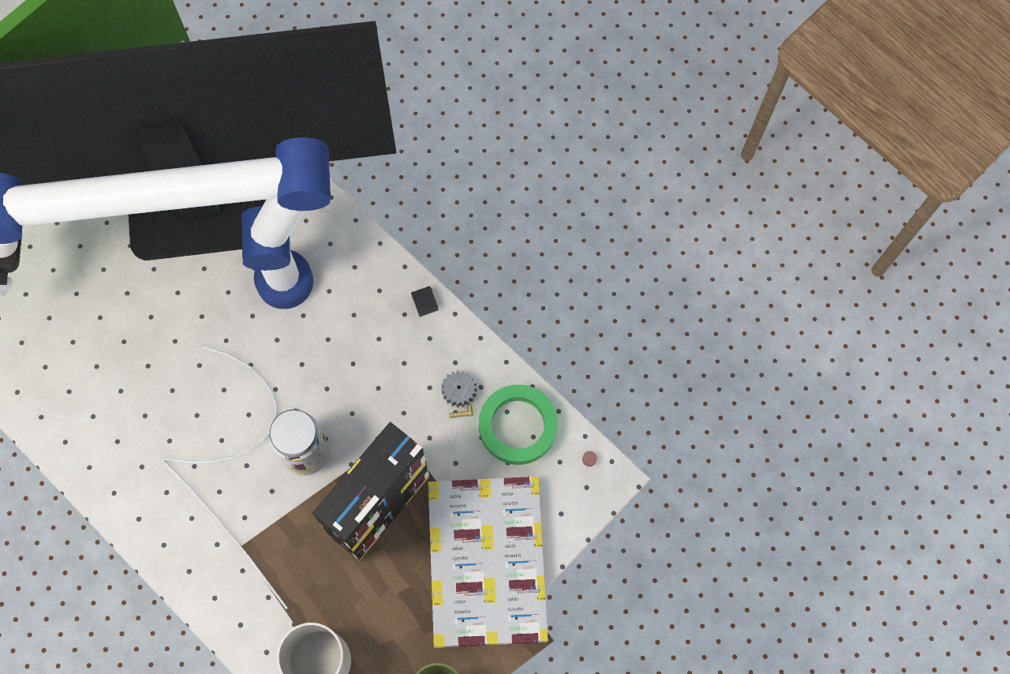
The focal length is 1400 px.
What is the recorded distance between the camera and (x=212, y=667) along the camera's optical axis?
276.7 cm

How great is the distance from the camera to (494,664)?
6.338ft

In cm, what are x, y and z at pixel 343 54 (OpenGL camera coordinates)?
(-20.0, 35.0, -173.4)

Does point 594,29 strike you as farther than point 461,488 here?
Yes

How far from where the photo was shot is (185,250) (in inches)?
82.30

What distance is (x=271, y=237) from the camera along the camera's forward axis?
1841mm

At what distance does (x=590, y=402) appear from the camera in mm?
2926

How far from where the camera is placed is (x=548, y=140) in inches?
121.78

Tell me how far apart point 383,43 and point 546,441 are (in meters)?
1.451

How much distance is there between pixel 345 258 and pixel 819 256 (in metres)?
1.303

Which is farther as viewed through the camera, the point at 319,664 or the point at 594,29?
the point at 594,29

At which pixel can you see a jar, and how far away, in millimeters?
[299, 442], 1882 millimeters

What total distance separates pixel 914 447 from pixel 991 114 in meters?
0.709

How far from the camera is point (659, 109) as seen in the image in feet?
10.227

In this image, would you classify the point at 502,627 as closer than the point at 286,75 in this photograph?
No

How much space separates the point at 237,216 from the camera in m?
2.106

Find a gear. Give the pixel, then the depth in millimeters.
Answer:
(458, 388), 2042 millimeters

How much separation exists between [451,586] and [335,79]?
0.705 m

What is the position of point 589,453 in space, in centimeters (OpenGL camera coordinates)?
(12.0, -16.7, -200.6)
